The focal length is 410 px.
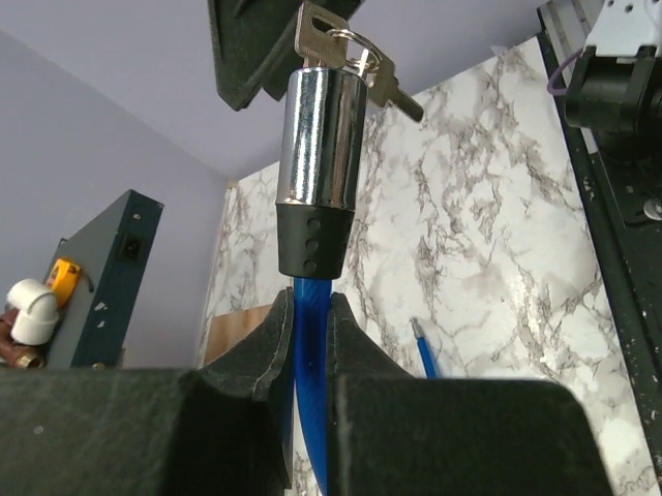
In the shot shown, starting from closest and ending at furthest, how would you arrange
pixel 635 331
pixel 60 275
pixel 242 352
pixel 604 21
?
pixel 242 352 → pixel 604 21 → pixel 635 331 → pixel 60 275

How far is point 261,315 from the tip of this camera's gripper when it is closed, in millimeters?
598

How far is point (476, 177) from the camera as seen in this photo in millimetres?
585

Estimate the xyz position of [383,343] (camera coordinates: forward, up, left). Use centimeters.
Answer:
(56.7, -12.7, -6.9)

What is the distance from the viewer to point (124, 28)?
2.233ft

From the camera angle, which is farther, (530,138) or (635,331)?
(530,138)

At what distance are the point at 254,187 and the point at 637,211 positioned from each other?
2.385ft

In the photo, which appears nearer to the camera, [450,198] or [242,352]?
[242,352]

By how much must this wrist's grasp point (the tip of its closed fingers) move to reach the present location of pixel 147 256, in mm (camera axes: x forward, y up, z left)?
(315, 14, 208)

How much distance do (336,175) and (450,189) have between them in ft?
1.711

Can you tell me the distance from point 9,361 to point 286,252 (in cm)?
46.0

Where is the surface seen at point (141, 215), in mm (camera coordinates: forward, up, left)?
(470, 44, 224)

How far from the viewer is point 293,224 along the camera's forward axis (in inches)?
4.67

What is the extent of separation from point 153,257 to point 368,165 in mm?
462

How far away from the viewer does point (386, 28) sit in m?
0.666

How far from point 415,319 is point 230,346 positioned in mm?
368

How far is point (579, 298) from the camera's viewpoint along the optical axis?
17.34 inches

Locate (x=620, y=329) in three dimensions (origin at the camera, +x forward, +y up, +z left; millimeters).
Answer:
(410, -78, -293)

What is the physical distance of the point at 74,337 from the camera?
40.4cm

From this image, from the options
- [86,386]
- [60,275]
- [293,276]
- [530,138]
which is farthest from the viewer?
[530,138]

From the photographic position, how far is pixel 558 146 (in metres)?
0.527

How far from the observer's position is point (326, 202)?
0.382 feet

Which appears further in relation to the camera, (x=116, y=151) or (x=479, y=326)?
(x=116, y=151)

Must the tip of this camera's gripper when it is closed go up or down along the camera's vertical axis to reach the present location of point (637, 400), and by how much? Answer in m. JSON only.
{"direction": "down", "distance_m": 0.120}

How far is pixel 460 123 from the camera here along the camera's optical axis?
2.108ft

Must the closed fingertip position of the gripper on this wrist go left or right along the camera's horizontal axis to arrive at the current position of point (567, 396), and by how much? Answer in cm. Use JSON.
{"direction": "right", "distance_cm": 2.5}

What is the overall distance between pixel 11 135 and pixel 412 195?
0.653 metres
